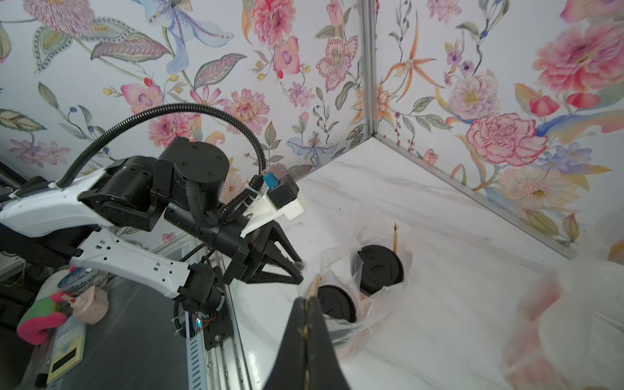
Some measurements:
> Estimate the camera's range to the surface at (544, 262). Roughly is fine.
approximately 47 cm
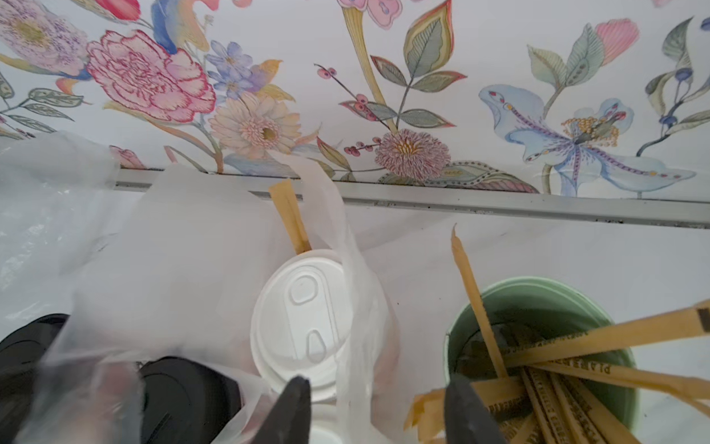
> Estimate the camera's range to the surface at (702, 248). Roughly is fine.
approximately 36 cm
